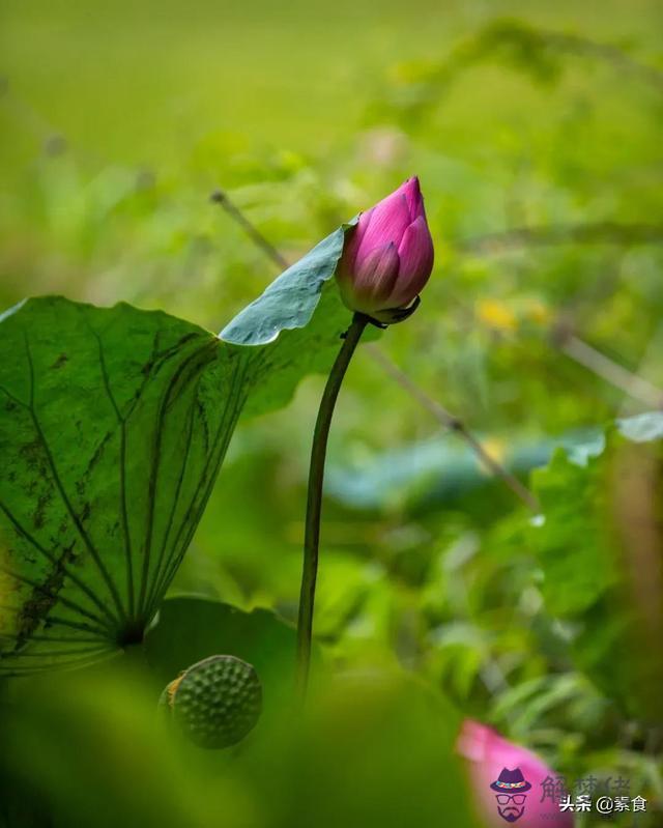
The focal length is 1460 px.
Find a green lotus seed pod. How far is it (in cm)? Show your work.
Pixel: (214, 701)
Edges: (160, 710), (261, 687)
Apparent span = √((261 − 160)² + (710 − 687)²) = 104 px
Physical span ≈ 7.2 cm
Depth = focal length × physical span / apparent span = 1460 × 7.2 / 104 = 101.1 cm
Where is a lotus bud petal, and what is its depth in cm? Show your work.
Pixel: (387, 256)
Edges: (368, 315), (413, 177)
Apparent span = √((413 − 368)² + (315 − 177)²) = 145 px
Physical span ≈ 10.4 cm
Depth = focal length × physical span / apparent span = 1460 × 10.4 / 145 = 104.7 cm
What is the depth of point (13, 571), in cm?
106.2
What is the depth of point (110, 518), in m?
1.095
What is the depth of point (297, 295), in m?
1.063
